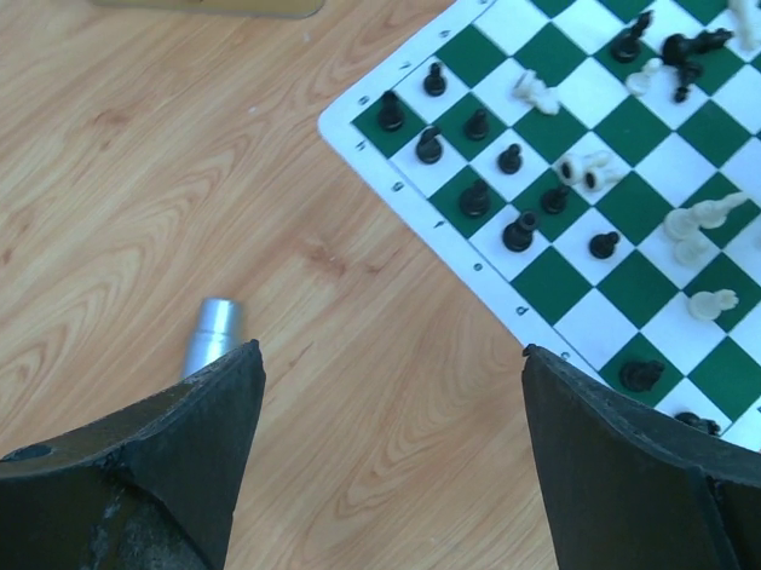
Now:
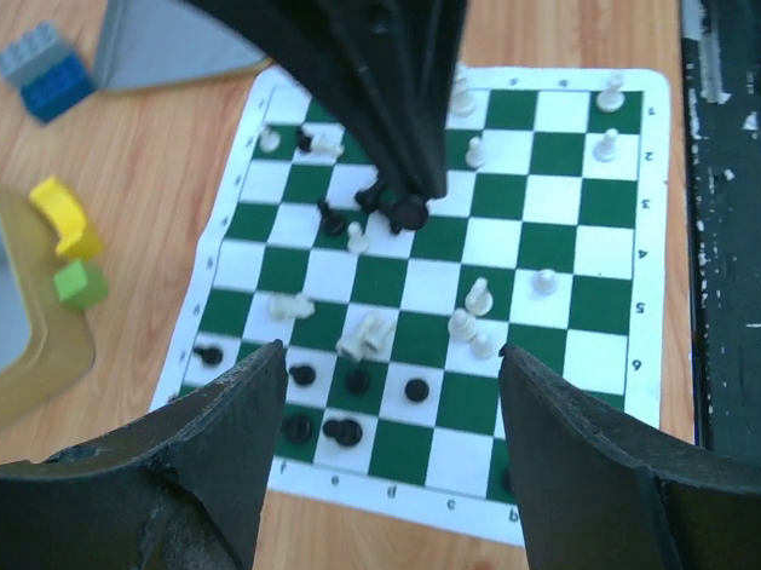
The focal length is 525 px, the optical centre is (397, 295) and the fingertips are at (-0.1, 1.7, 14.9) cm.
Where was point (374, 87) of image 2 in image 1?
out of view
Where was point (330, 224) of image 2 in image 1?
[624, 47]
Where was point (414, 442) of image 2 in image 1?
[568, 286]
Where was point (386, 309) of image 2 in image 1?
[621, 160]
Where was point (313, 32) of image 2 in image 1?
out of view
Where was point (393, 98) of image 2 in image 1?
out of view
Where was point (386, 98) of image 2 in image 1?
out of view
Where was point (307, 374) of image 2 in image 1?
[513, 162]
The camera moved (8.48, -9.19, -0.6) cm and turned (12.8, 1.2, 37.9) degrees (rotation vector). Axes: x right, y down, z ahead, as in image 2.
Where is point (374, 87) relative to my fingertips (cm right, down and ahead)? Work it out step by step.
In image 1: out of view, so can't triangulate
Estimated depth ≈ 16.7 cm
Right of the camera = (x − centre x) × depth ÷ focal length = (374 − 397) × 16.7 ÷ 525 = -0.7 cm
Down from the camera = (y − centre y) × depth ÷ focal length = (87 − 295) × 16.7 ÷ 525 = -6.6 cm
From the fingertips = (right, down, depth) − fingertips = (-0.7, -6.6, 16.7) − (-0.1, 1.7, 14.9) = (-0.6, -8.3, 1.8) cm
Between the fingers? no
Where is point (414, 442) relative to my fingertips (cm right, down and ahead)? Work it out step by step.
In image 1: (568, 286)
Lens distortion: small
Without the rotation = (568, 286) rotated by (-12.8, -1.2, -37.9) degrees = (552, 296)
Parallax in y = 296 − 442 = -146 px
Pixels from centre = 296 − 295 = 1 px
Depth = (focal length × move down − pixels from centre × move ahead) ÷ parallax = (525 × (-9.19) − 1 × (-0.6)) ÷ (-146) = (-4824.75 − (-0.6)) ÷ (-146) = -4824.15 ÷ (-146) = 33.0 cm
Right of the camera = (x − centre x) × depth ÷ focal length = (414 − 397) × 33.0 ÷ 525 = 1.1 cm
Down from the camera = (y − centre y) × depth ÷ focal length = (442 − 295) × 33.0 ÷ 525 = 9.2 cm
From the fingertips = (right, down, depth) − fingertips = (1.1, 9.2, 33.0) − (-0.1, 1.7, 14.9) = (1.2, 7.5, 18.1) cm
Between the fingers? no
